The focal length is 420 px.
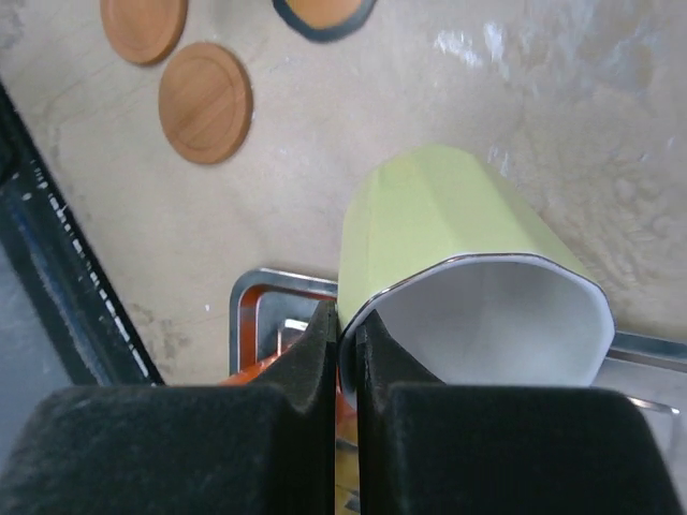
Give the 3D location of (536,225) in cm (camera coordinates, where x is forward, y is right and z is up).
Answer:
(12.7, 5.6, 1.1)

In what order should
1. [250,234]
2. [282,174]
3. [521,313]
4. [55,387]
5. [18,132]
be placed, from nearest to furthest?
1. [521,313]
2. [282,174]
3. [250,234]
4. [18,132]
5. [55,387]

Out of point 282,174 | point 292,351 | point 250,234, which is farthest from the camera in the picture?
point 250,234

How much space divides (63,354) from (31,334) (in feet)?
0.190

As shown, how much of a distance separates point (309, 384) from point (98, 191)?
41.0 cm

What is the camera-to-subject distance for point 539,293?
142mm

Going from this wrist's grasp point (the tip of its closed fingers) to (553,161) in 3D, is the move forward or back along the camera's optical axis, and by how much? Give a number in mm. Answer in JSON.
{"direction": "forward", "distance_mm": 88}

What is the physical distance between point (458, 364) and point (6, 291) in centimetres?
54.7

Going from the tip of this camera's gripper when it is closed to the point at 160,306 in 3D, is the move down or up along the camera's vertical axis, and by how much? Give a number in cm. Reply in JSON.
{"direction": "down", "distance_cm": 2.5}

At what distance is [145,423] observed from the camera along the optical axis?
32 millimetres

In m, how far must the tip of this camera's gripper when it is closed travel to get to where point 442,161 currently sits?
0.066

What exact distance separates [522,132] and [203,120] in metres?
0.233

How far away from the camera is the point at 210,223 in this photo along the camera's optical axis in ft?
1.144

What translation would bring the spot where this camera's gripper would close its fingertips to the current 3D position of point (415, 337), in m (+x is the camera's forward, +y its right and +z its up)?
(0.011, 0.026, -0.012)

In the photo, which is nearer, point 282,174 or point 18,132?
point 282,174

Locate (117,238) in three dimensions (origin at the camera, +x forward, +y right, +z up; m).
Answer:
(0.400, -0.223, 0.023)

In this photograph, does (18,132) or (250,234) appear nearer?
(250,234)

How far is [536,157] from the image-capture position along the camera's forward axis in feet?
0.790

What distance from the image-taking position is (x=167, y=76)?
1.094 ft

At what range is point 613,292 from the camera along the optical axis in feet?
0.776

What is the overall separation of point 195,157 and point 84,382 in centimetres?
29.1

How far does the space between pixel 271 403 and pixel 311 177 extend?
27.9 cm

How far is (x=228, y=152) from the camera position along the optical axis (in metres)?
0.323

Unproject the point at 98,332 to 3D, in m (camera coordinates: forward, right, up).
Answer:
(0.430, -0.260, -0.071)

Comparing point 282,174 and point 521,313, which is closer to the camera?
point 521,313

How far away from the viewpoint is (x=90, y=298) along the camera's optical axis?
1.403 ft

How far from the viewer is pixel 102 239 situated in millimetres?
409
